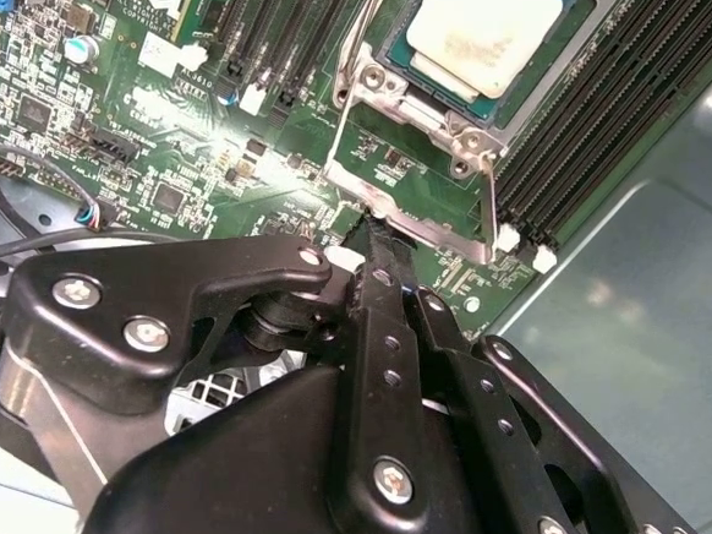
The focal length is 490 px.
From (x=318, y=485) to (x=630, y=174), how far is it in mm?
198

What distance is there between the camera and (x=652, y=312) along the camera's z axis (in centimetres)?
17.4

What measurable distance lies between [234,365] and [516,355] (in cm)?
6.7

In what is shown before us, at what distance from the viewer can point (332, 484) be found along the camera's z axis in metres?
0.062

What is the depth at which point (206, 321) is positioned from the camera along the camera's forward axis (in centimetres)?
9.5

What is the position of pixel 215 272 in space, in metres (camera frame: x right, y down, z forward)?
(-0.026, 0.001, 0.091)

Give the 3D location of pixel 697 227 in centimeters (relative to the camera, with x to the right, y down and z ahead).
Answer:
(11.7, -1.4, 16.8)

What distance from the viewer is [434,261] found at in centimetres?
22.5

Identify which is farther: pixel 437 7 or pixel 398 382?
pixel 437 7

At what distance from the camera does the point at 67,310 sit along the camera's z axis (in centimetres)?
6.5

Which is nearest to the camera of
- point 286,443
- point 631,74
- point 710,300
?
point 286,443

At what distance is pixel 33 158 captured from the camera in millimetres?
194

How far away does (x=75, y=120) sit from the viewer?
18.5 centimetres

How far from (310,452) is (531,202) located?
0.171 meters

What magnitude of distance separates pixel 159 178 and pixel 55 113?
45mm

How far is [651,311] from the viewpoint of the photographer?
6.84 inches

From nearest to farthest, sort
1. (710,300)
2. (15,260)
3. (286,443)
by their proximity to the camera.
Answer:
1. (286,443)
2. (710,300)
3. (15,260)

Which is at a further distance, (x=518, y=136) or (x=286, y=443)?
(x=518, y=136)

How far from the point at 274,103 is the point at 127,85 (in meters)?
0.060

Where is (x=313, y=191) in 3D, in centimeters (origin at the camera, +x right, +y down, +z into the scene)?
(-1.8, -3.2, 20.6)

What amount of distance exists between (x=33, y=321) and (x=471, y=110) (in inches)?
6.44

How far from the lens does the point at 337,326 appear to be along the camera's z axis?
0.115m
